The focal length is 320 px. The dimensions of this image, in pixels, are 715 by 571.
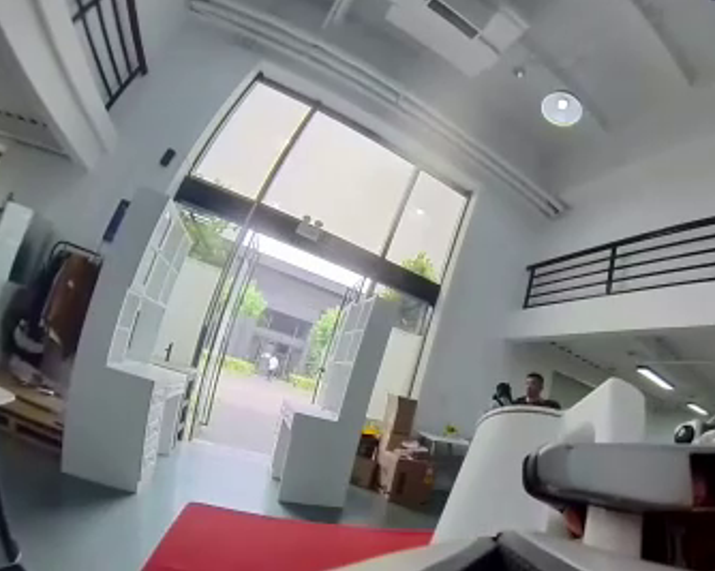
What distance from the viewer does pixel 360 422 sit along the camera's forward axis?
8.395ft

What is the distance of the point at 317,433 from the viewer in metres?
2.463

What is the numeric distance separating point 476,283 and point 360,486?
2.870m

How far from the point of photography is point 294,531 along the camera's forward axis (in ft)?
1.756

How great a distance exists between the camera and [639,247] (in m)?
2.773

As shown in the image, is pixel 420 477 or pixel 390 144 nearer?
pixel 420 477

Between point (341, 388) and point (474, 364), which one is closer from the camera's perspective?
point (341, 388)

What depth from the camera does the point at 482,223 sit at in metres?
4.349

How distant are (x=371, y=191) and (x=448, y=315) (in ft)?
6.101

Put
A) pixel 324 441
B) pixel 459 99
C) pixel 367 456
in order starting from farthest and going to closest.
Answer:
1. pixel 459 99
2. pixel 367 456
3. pixel 324 441

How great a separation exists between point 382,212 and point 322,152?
1.053 meters

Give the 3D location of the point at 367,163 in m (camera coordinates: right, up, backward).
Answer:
(0.070, 1.577, -4.400)

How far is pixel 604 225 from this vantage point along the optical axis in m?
3.399

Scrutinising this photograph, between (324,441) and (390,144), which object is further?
(390,144)

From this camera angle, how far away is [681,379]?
118.34 inches

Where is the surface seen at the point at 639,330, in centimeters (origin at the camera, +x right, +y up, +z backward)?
(253.4, -27.0, -221.7)

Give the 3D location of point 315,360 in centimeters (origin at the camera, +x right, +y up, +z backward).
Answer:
(-51.5, -86.0, -392.3)

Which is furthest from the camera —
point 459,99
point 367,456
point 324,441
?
point 459,99

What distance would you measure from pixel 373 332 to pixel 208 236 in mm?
2236

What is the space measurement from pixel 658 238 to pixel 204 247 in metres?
4.888

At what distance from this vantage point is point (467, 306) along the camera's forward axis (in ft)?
13.164

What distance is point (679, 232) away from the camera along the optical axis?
2304 mm

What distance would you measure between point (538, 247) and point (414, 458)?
368.2 centimetres
